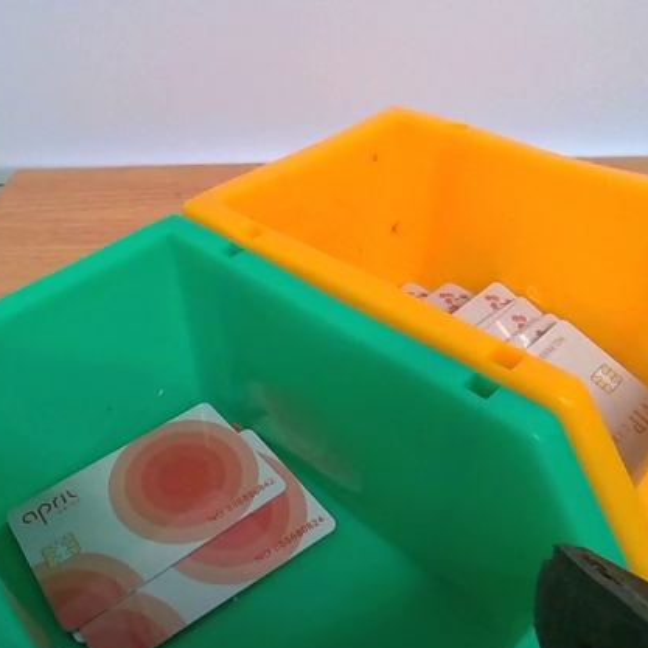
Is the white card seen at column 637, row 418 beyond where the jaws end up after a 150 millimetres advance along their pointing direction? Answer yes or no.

No

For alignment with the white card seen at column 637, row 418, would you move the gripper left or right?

Right

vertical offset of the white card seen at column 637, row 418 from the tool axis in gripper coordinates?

Down 35 millimetres

